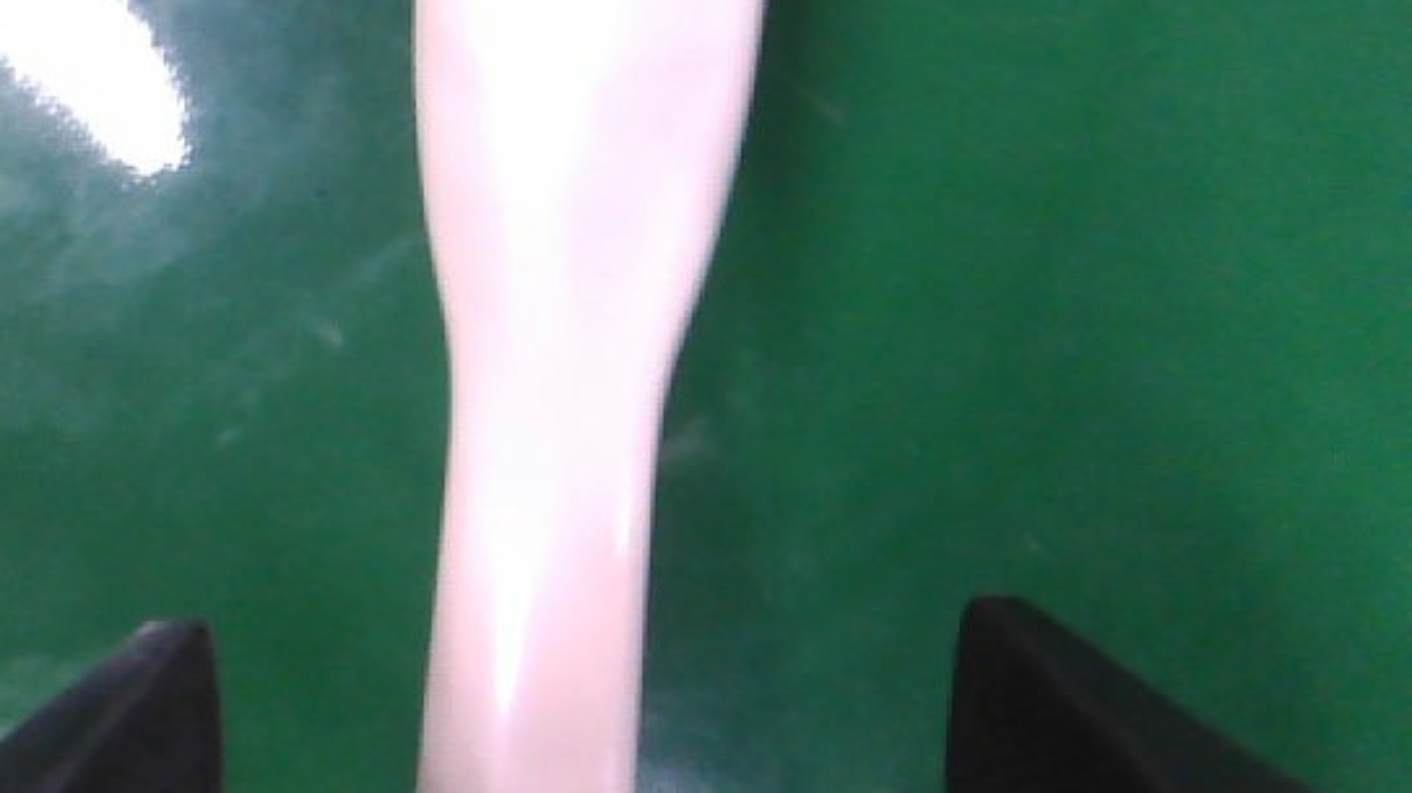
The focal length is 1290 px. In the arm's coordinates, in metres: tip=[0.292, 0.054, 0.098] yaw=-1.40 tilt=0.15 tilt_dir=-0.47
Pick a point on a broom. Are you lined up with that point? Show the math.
Broom: pixel (555, 448)
Going straight down, the gripper lands at: (560, 588)
Offset right in the image ≈ 0.000 m
Offset up in the image ≈ 0.016 m
Image right, in the arm's axes = (cos(yaw), sin(yaw)) = (cos(-1.40), sin(-1.40)) = (0.170, -0.985)
Image up, in the arm's axes = (-sin(yaw), cos(yaw)) = (0.985, 0.170)
Move = offset right × image right + offset up × image up = 0.000 × (0.170, -0.985) + 0.016 × (0.985, 0.170) = (0.016, 0.003) m
Goal = tip + move = (0.292, 0.054) + (0.016, 0.003) = (0.308, 0.057) m
Length of the move = √(0.016² + 0.003²) = 0.016 m
Lined up (within 0.02 m)? 0.016 < 0.02, so yes
